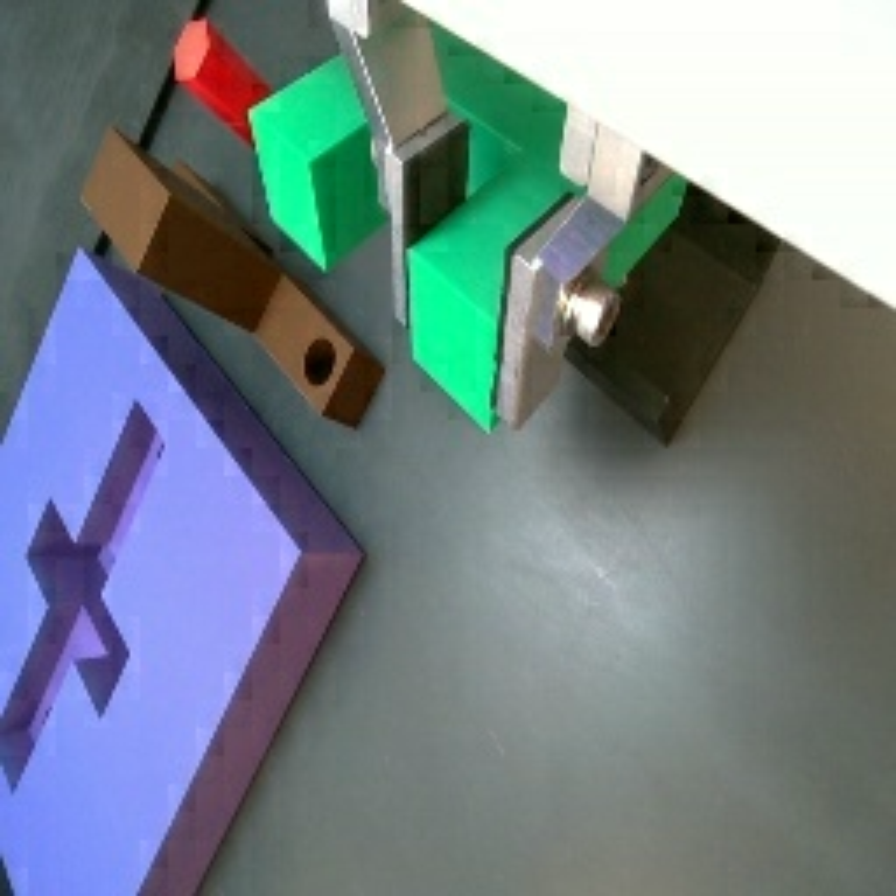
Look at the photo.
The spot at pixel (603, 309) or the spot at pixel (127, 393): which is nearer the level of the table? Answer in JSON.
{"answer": "spot at pixel (127, 393)"}
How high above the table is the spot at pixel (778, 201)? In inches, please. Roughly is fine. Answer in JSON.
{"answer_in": 7}
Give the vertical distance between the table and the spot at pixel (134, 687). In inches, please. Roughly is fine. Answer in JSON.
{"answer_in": 2}
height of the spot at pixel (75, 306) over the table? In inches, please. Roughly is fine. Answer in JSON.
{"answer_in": 2}
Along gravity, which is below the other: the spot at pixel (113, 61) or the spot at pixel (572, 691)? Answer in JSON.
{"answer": "spot at pixel (572, 691)"}
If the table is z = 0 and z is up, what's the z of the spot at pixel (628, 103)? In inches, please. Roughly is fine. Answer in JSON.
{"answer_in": 7}
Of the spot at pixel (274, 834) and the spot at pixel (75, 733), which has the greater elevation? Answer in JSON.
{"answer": "spot at pixel (75, 733)"}
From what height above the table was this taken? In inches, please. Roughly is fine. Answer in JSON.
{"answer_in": 10}
